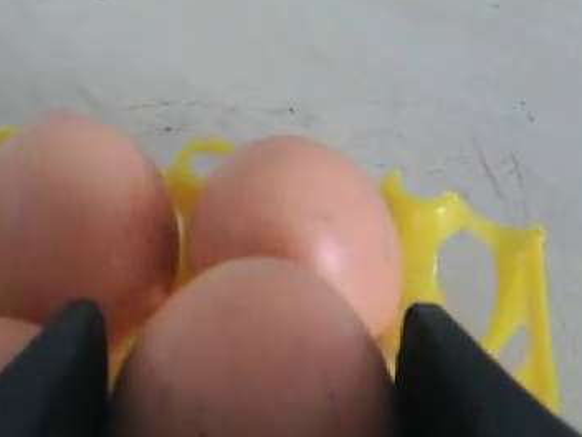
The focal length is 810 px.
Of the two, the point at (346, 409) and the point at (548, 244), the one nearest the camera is the point at (346, 409).
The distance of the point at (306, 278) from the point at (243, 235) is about 40 mm.
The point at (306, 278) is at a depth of 114 mm.
